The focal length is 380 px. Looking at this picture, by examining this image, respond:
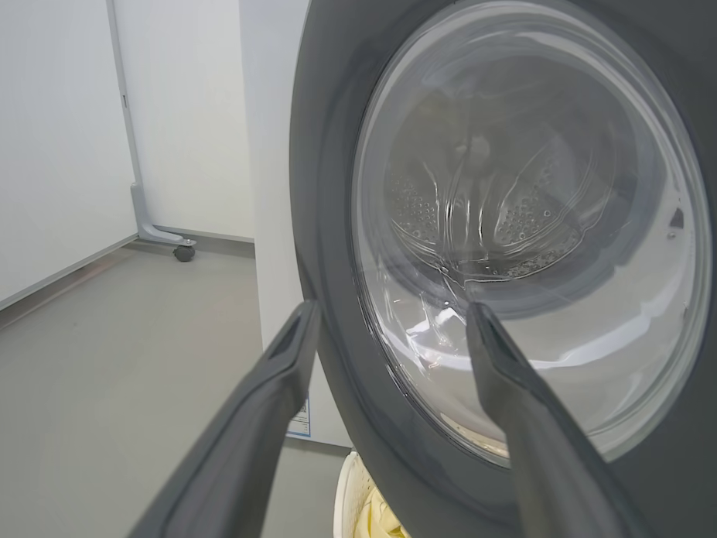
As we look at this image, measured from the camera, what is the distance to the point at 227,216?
4.001ft

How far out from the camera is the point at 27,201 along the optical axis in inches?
34.87

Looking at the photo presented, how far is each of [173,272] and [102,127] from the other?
426 millimetres

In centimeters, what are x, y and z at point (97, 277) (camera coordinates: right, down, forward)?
(-71.9, 2.4, 110.5)

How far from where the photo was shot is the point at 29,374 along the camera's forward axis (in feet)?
2.516

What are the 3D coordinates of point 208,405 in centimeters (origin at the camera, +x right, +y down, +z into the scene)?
(-26.7, 24.4, 71.1)

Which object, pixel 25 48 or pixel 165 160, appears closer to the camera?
pixel 25 48

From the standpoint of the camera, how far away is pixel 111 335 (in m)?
0.877

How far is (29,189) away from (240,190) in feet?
1.561

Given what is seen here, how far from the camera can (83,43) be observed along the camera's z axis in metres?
0.941

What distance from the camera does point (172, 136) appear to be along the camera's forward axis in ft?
3.682

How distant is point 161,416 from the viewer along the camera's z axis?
0.686 meters

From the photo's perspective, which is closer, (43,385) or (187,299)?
(43,385)

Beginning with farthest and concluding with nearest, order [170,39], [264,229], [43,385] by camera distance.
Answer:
[170,39]
[43,385]
[264,229]

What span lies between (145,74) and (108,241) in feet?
1.564

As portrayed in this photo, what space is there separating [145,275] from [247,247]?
1.007 ft

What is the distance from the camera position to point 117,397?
724mm

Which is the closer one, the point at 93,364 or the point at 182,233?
the point at 93,364

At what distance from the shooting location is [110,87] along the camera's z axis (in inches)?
41.02

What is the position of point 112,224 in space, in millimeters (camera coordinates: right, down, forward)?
(-700, -128, 1135)

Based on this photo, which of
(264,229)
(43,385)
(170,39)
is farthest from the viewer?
(170,39)

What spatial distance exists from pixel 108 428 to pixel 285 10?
0.686m

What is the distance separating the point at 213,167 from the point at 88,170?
0.302 m
